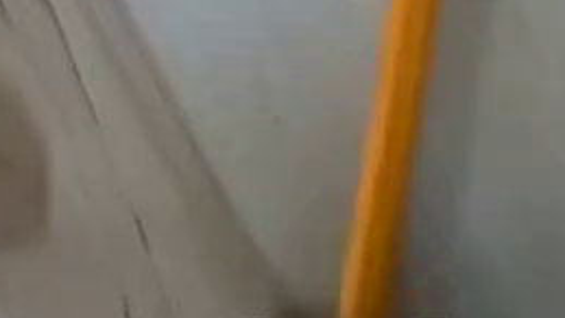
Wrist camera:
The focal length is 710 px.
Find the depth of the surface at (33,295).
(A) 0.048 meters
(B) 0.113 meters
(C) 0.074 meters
(B) 0.113 meters
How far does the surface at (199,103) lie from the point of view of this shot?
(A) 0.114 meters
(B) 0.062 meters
(A) 0.114 meters
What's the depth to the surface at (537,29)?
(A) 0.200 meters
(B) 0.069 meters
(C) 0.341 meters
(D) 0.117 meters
(D) 0.117 meters
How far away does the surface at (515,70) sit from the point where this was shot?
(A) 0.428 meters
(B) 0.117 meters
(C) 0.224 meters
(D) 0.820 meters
(B) 0.117 meters
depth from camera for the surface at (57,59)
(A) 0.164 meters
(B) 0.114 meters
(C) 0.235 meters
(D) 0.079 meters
(B) 0.114 meters
